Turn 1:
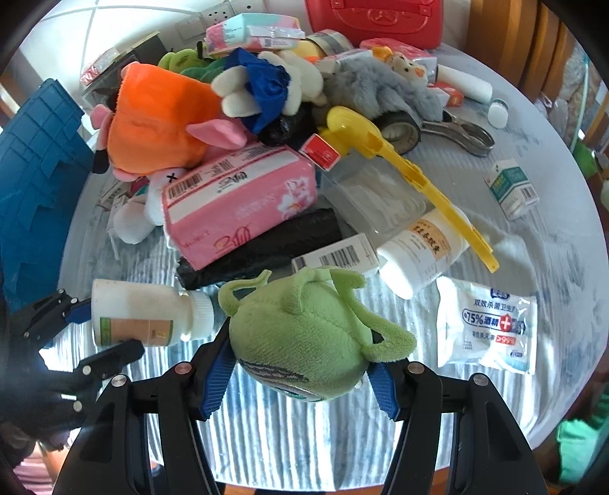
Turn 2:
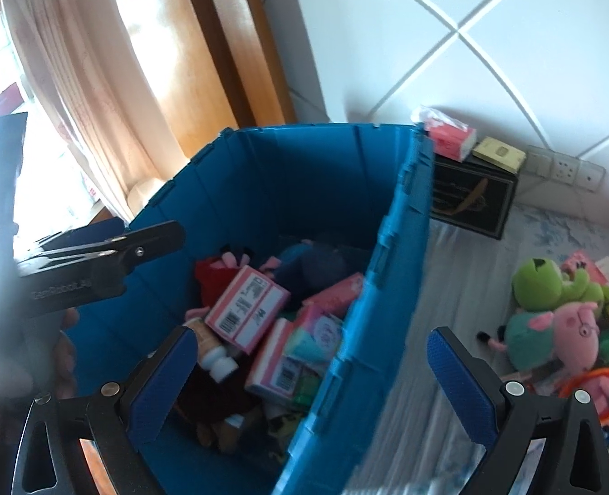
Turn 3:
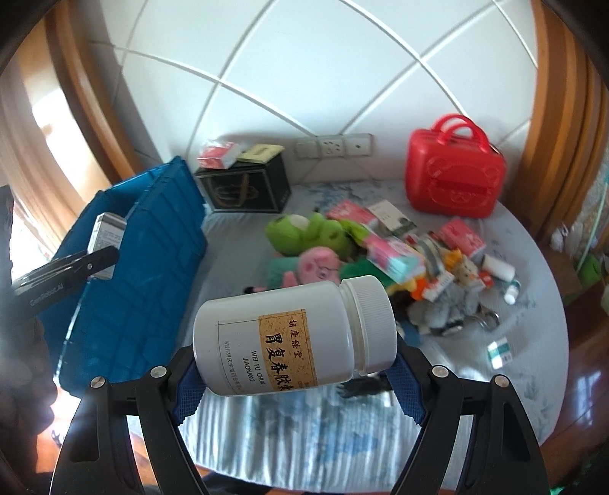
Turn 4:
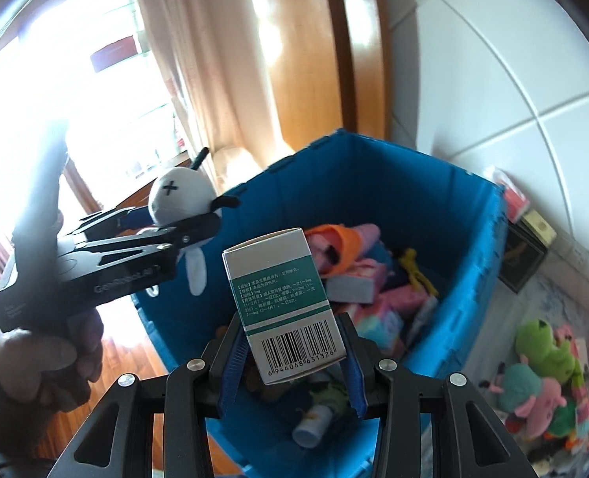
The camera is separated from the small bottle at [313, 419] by 27.6 cm.
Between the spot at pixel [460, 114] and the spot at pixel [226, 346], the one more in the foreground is the spot at pixel [226, 346].
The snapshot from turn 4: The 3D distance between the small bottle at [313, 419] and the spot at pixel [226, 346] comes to 29.6 cm.
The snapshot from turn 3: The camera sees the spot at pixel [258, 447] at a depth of 33.6 cm.
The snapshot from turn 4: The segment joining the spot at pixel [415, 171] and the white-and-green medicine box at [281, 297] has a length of 39.0 cm.
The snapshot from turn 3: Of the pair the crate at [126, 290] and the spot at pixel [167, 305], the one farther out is the spot at pixel [167, 305].
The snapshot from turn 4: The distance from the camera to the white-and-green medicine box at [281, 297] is 9.8 cm.
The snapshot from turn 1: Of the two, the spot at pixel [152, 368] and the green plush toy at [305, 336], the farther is the spot at pixel [152, 368].
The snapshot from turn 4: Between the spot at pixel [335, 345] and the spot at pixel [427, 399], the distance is 4.5 cm.
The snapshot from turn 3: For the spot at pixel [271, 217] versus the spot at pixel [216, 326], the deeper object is the spot at pixel [271, 217].
